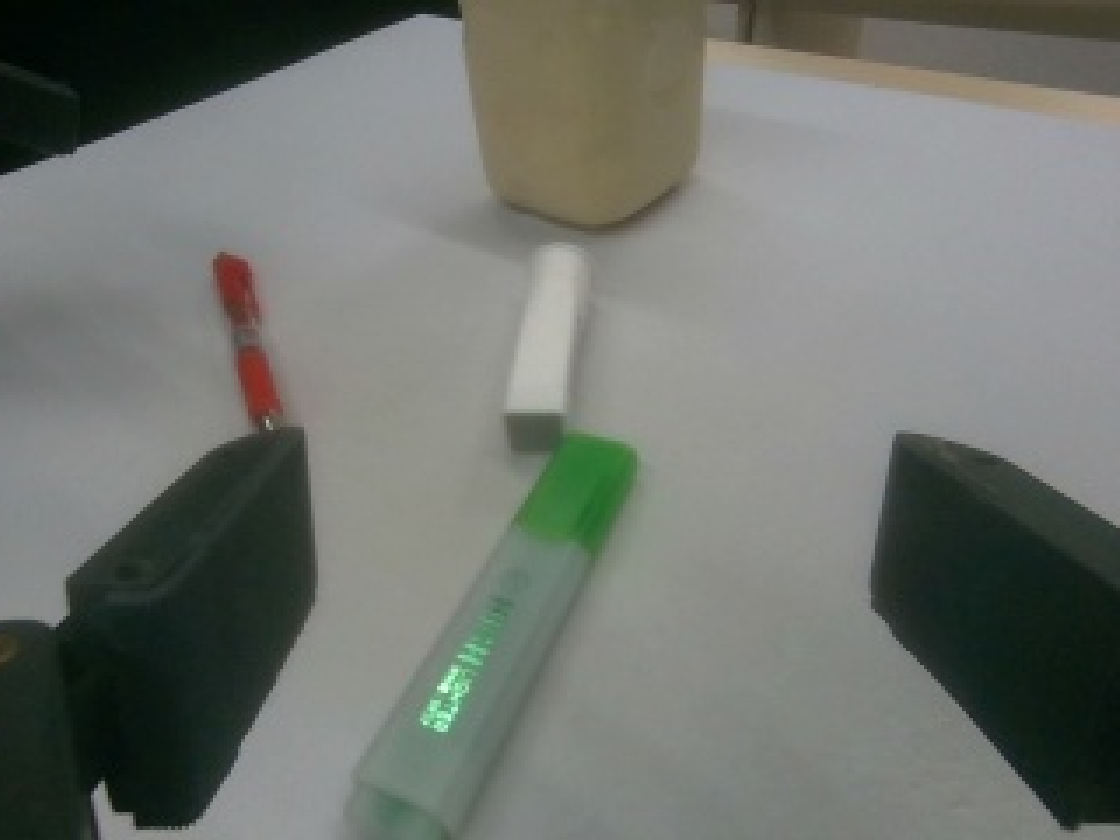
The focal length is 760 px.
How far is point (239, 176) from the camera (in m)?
0.430
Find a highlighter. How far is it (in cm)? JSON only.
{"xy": [502, 638], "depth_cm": 17.8}
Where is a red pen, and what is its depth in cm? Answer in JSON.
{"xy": [246, 344], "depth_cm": 29.1}
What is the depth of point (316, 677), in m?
0.193
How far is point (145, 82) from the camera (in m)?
0.575
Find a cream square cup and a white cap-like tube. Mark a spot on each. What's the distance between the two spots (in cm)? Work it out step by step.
Cream square cup: at (589, 106), depth ≈ 30.2 cm
White cap-like tube: at (547, 344), depth ≈ 25.1 cm
Difference across the image ≈ 10.2 cm
Depth difference = 30.2 − 25.1 = 5.1 cm
Distance = √(difference across the image² + depth difference²) = √(10.2² + 5.1²) = 11.4 cm
